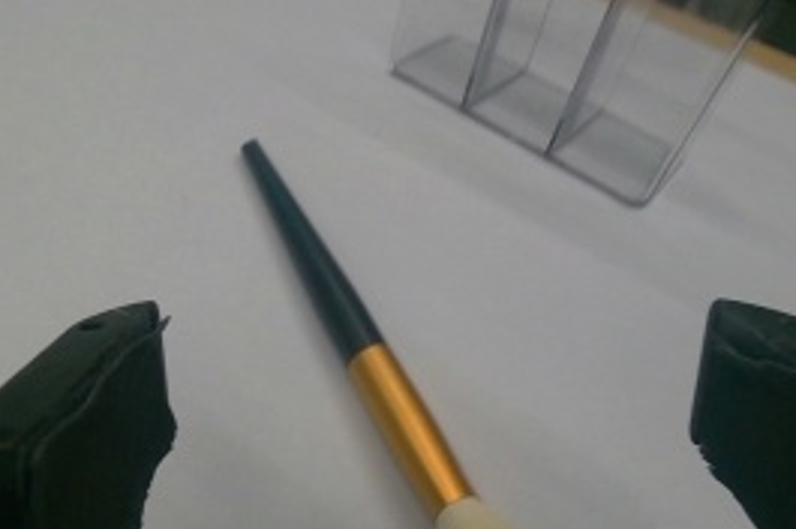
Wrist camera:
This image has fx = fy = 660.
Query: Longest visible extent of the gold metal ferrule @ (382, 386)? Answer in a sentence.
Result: End to end, the gold metal ferrule @ (382, 386) spans about 0.044 m.
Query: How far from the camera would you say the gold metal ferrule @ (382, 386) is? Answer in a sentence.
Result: Relative to the camera, the gold metal ferrule @ (382, 386) sits at a depth of 0.164 m.
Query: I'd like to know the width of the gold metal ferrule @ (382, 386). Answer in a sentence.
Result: Side to side, the width of the gold metal ferrule @ (382, 386) is about 0.012 m.
